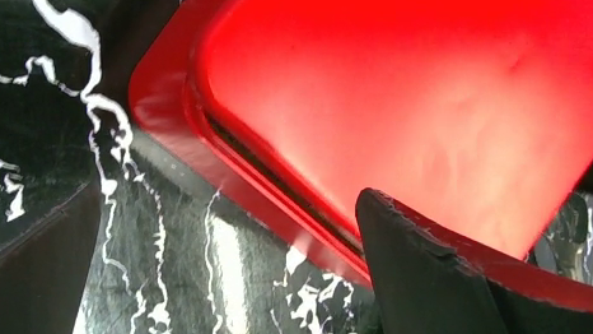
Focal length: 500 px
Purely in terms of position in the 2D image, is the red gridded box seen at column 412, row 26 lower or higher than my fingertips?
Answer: higher
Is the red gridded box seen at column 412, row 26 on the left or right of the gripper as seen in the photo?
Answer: right
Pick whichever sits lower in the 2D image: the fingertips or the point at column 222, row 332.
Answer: the point at column 222, row 332
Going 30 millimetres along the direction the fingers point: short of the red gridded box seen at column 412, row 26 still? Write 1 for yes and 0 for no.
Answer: 1
